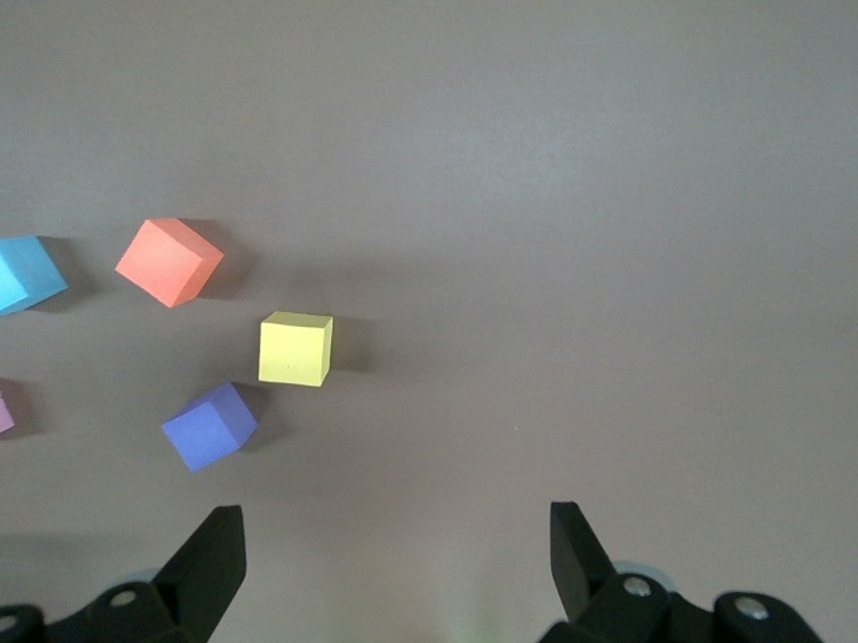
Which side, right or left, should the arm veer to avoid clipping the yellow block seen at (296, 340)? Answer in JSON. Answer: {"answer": "right"}
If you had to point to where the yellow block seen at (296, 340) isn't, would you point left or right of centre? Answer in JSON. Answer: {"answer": "right"}
